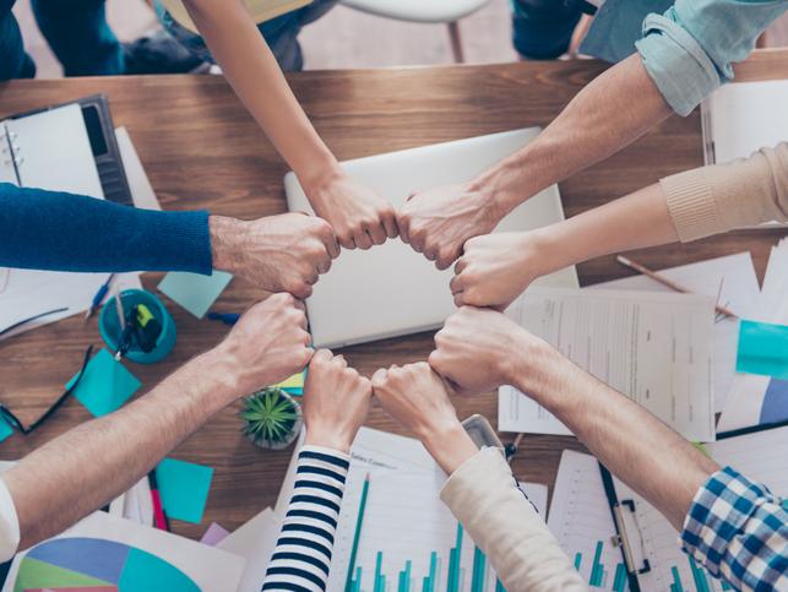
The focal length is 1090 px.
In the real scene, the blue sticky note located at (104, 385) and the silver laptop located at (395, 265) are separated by 1.3 feet, point to point.
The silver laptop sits 4.6 feet from the camera.
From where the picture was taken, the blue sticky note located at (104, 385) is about 4.6 feet away.
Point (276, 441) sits 4.5 feet from the camera.
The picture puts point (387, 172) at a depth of 4.7 feet.
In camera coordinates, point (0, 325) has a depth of 4.7 feet.
